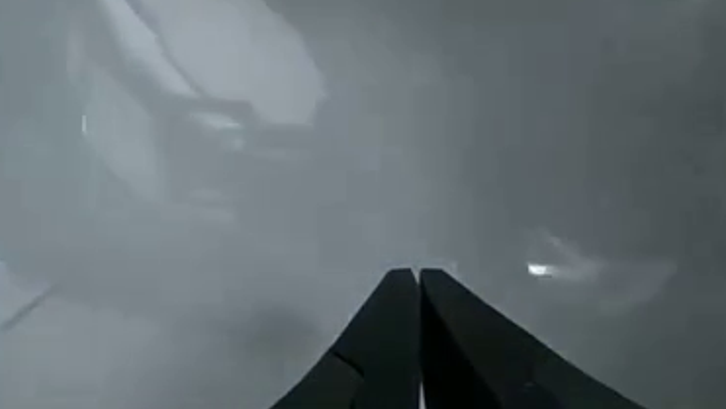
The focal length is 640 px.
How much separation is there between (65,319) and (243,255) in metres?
0.06

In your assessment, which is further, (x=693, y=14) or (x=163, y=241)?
(x=163, y=241)

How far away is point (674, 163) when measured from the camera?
165 millimetres

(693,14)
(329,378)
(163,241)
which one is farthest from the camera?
(163,241)

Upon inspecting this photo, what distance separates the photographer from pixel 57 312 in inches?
7.30

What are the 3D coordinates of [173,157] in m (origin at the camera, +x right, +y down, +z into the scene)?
(-0.052, -0.013, 0.171)

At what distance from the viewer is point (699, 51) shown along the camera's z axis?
0.16 metres

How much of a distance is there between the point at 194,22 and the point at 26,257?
85 mm

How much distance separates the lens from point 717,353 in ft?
0.56

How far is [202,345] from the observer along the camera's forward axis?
0.610 ft

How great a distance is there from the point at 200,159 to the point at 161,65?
27 mm

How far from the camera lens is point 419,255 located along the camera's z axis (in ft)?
0.58

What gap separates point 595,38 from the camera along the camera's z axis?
0.517 feet

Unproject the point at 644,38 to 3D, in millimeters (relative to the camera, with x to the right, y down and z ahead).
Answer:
(71, -42, 157)

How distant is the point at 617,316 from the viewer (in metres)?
0.17

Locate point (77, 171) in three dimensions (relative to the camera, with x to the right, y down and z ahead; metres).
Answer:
(-0.079, -0.009, 0.173)

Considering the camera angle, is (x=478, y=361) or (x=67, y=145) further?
(x=67, y=145)

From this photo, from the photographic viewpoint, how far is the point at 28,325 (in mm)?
187

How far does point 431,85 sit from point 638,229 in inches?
2.64

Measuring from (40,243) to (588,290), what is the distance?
15.4cm

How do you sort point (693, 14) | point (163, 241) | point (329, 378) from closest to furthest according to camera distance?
point (329, 378) → point (693, 14) → point (163, 241)

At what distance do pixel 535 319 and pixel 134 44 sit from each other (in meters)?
0.13

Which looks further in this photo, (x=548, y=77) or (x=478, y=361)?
(x=548, y=77)
